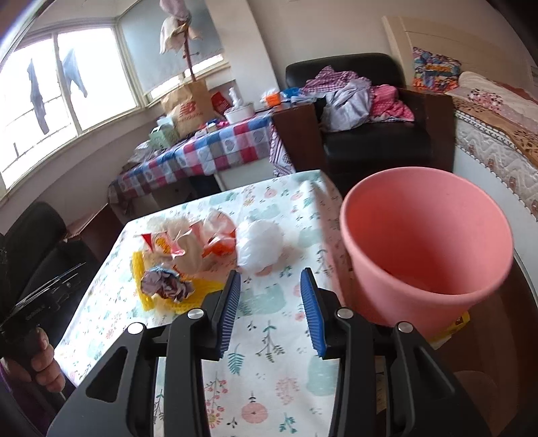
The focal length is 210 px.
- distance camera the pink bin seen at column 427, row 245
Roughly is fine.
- 27 centimetres
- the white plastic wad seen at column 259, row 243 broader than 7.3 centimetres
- no
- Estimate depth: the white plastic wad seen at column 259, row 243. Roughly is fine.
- 22 centimetres
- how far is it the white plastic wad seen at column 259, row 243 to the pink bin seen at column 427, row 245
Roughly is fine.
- 28 centimetres
